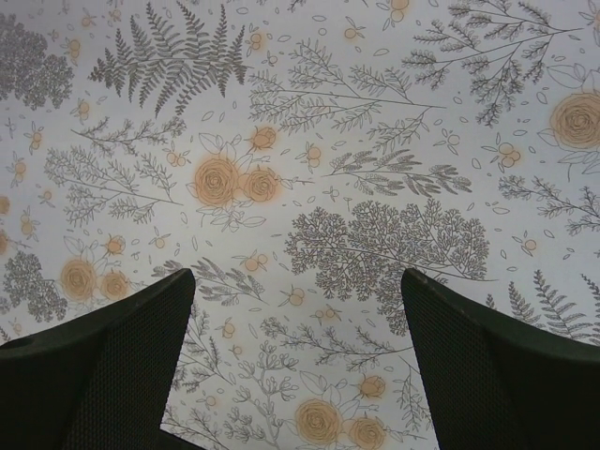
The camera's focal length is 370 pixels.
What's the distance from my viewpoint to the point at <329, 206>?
297mm.
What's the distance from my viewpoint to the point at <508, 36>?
263mm.
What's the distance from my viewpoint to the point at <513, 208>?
266mm.
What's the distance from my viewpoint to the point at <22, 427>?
61mm.
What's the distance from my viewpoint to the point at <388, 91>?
283mm.
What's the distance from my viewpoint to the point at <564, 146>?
258mm.
